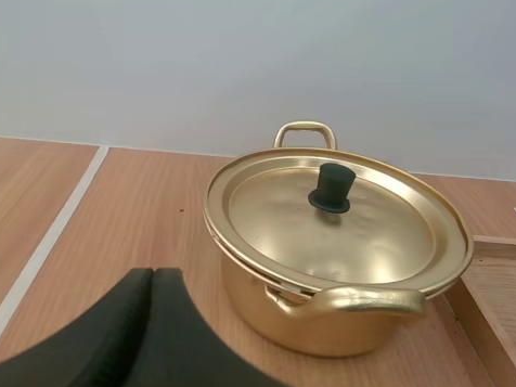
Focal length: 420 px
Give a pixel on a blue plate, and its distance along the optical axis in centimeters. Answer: I can't answer that: there isn't a blue plate in the photo.
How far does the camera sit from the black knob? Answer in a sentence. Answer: As far as I can tell, the black knob is 26.8 centimeters from the camera.
